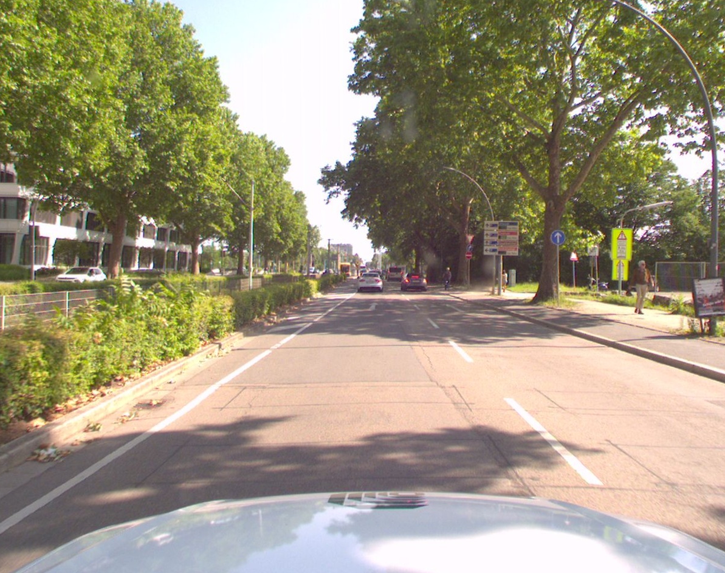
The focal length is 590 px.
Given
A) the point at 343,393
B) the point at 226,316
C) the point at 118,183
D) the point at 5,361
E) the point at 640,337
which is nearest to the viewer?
the point at 5,361

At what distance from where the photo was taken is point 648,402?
24.8 feet

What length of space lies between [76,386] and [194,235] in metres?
74.7

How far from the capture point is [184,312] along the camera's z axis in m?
10.5

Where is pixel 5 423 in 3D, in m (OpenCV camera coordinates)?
(-3.21, 1.21, 5.38)

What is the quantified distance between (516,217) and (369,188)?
13.4 m

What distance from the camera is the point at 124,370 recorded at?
25.2 ft

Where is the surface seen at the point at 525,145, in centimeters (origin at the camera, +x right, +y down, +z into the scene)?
(726, -624, 2606)

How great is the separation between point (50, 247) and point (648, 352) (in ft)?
213

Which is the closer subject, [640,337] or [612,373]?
[612,373]

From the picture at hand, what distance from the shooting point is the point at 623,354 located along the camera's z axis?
1250 centimetres

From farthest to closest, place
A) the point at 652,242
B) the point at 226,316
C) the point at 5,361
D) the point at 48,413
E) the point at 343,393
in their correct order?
the point at 652,242
the point at 226,316
the point at 343,393
the point at 48,413
the point at 5,361

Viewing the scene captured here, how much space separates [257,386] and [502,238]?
3029 centimetres

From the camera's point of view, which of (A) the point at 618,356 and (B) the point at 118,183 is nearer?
(A) the point at 618,356

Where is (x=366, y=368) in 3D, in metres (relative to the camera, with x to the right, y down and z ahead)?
(0.06, 1.33, 9.84)

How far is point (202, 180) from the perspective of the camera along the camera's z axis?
4890 cm

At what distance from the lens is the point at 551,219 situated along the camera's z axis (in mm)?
26333

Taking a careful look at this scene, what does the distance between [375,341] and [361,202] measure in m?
37.1

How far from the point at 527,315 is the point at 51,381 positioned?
61.3ft

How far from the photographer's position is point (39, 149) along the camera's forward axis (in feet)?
85.4

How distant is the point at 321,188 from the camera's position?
53314 mm

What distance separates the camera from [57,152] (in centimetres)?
3088

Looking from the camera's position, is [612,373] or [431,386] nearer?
[431,386]
